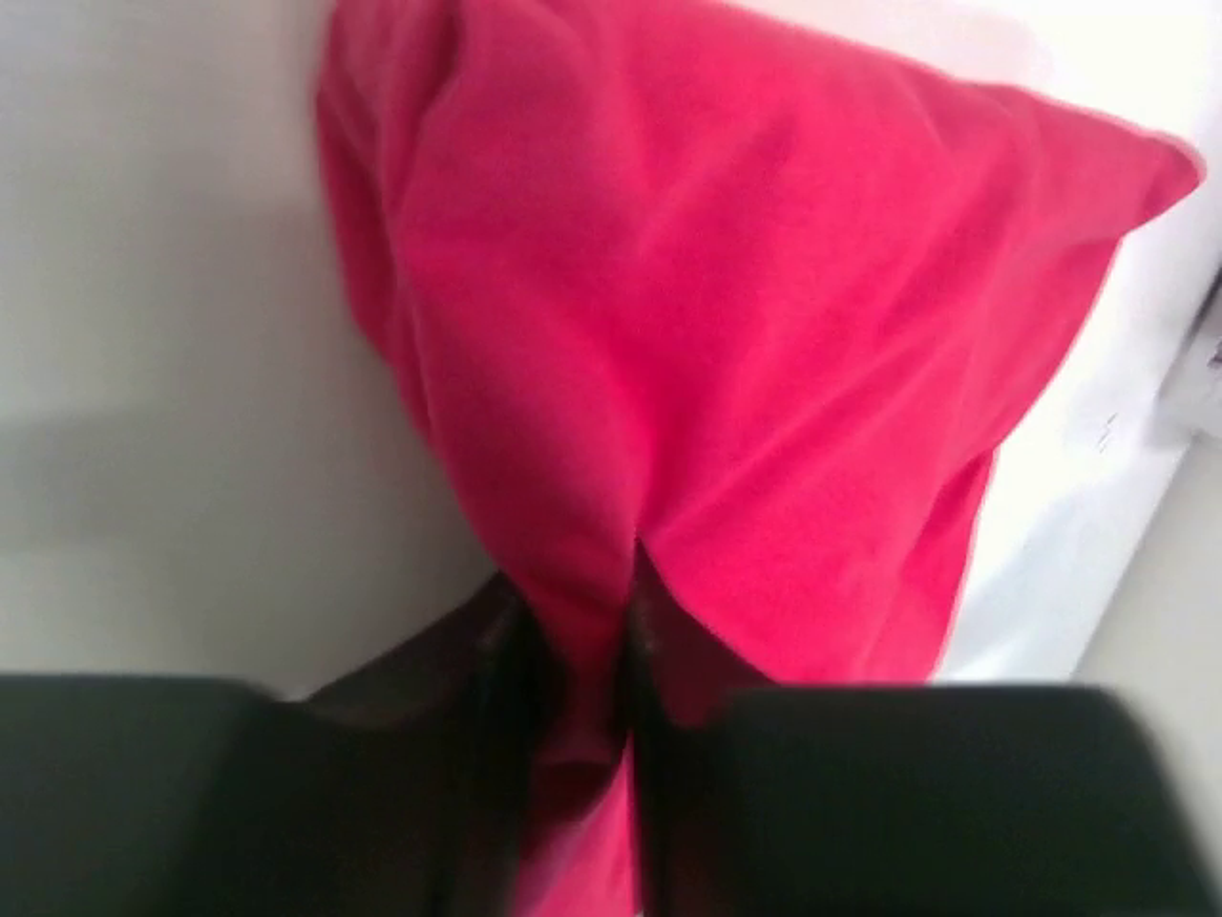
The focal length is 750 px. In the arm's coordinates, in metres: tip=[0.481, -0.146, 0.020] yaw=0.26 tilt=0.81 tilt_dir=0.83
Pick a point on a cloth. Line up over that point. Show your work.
Cloth: pixel (718, 285)
Where the gripper would land: (560, 536)
Gap right in the image ≈ 0.016 m
Gap up in the image ≈ 0.053 m
Image right, in the arm's axes = (cos(yaw), sin(yaw)) = (cos(0.26), sin(0.26)) = (0.966, 0.257)
Image up, in the arm's axes = (-sin(yaw), cos(yaw)) = (-0.257, 0.966)
Move = gap right × image right + gap up × image up = 0.016 × (0.966, 0.257) + 0.053 × (-0.257, 0.966) = (0.002, 0.055) m
New position = tip + move = (0.481, -0.146) + (0.002, 0.055) = (0.483, -0.091) m
Length of the move = √(0.002² + 0.055²) = 0.055 m
Lined up already (within 0.02 m)? 0.055 ≥ 0.02, so no
